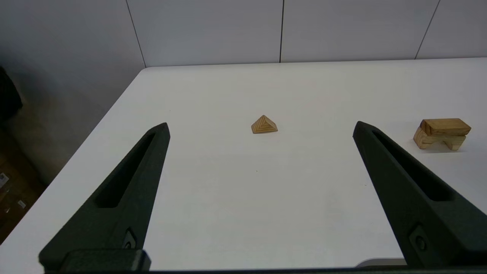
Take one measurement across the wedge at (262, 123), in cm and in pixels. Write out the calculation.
True size ≈ 4.4 cm
Opposite edges: (251, 125), (274, 122)
Size in the image = √((274 − 251)² + (125 − 122)²) = 23 px
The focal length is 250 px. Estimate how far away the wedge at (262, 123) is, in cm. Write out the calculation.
Distance from the camera = focal length × true size / size in the image = 250 × 4.4 / 23 = 47.8 cm
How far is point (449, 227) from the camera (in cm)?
6.6
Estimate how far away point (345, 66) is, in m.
0.682
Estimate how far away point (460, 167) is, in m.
0.384
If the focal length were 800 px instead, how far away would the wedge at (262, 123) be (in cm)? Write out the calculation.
Distance from the camera = focal length × true size / size in the image = 800 × 4.4 / 23 = 153.0 cm
